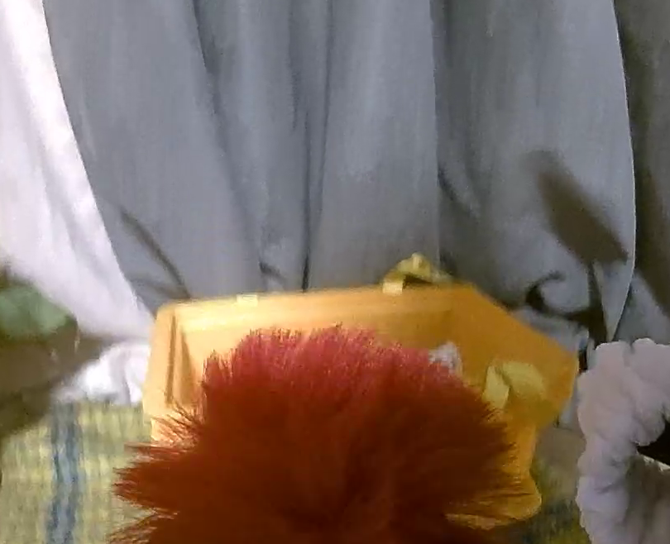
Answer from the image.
**Find the lilac fluffy cloth. Give the pixel, then the depth in millimeters.**
(612, 447), 133 millimetres

**i need the depth for point (626, 539)**
130 millimetres.

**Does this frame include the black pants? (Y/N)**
N.

**Find the fluffy red-orange pompom. Give the pixel, then the depth in millimeters.**
(323, 504), 69 millimetres

